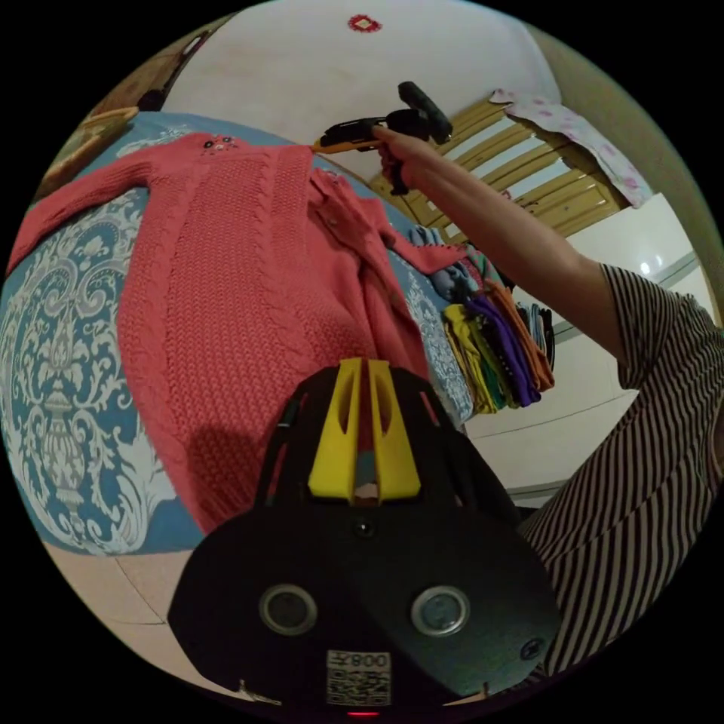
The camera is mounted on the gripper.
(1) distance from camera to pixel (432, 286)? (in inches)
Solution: Around 30.6 in.
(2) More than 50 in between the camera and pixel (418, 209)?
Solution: Yes.
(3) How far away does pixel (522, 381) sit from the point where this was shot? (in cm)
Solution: Around 54.5 cm.
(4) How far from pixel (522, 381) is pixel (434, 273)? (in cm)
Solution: Around 51.6 cm.
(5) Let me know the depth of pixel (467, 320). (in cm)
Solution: Around 67.3 cm.
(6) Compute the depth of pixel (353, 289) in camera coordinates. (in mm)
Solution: Around 361 mm.
